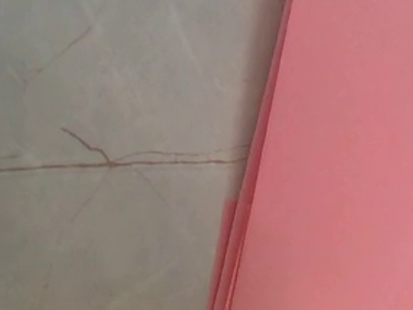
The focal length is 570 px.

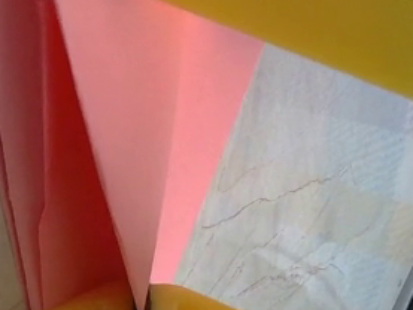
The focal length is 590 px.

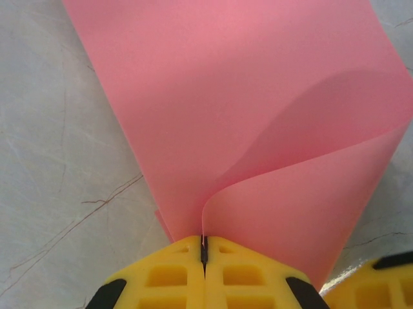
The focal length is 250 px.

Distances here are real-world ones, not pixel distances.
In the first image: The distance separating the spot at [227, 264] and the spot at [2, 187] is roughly 3.5 centimeters.
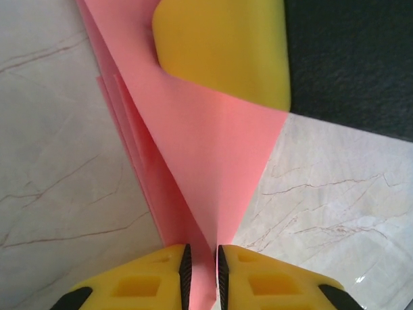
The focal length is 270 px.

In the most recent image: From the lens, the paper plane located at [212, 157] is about 9.2 centimeters away.
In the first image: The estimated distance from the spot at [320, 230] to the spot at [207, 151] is 2.5 centimeters.
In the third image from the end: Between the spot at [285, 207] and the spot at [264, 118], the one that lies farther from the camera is the spot at [285, 207].
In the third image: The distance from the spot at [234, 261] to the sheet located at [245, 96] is 5.4 centimeters.
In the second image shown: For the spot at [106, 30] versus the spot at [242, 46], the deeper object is the spot at [242, 46].
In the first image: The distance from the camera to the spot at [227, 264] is 8.8 centimeters.
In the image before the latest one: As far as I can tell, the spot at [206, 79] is 8.5 centimeters from the camera.
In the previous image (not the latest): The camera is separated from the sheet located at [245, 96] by 8.8 centimeters.
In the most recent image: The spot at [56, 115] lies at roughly 6.4 centimeters from the camera.
